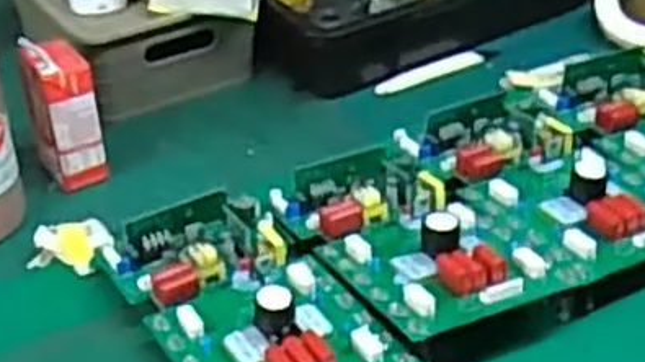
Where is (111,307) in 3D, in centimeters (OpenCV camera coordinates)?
(-14.6, 8.7, 71.7)

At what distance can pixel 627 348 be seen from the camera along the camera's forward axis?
0.679 m

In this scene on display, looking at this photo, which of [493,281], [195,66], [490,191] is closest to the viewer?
[493,281]

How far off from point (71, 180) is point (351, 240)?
0.849 feet

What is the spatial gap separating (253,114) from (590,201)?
339 millimetres

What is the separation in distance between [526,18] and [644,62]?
0.536ft

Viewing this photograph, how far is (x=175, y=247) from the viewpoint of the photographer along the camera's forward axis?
72.0cm

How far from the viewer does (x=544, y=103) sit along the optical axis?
0.886 m

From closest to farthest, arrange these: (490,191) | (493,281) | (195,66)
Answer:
(493,281) → (490,191) → (195,66)

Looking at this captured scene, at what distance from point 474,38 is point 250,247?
1.330 feet

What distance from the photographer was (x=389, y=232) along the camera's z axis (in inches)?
29.21

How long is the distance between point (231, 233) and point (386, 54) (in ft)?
1.090

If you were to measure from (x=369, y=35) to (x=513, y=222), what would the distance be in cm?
30.9

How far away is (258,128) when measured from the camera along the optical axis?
933 millimetres

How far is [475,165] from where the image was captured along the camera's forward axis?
797mm

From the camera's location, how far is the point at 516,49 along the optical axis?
40.35 inches

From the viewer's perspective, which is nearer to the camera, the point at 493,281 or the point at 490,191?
the point at 493,281

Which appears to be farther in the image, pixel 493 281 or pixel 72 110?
pixel 72 110

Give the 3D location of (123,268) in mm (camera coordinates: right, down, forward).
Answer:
(-136, 59, 708)

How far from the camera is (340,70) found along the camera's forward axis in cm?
97.8

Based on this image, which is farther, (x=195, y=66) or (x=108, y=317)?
(x=195, y=66)

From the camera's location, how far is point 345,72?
978mm

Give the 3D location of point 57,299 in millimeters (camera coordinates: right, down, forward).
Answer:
(-188, 84, 734)
